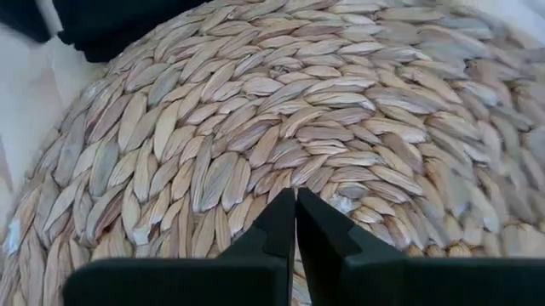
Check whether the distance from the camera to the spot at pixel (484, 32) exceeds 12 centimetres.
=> yes
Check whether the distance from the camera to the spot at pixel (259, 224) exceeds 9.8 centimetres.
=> no
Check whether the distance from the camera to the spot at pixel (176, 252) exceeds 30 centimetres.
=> no
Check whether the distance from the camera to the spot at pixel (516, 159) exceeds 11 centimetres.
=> yes
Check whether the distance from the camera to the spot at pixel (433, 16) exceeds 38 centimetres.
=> no
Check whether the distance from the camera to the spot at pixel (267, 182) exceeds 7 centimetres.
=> yes
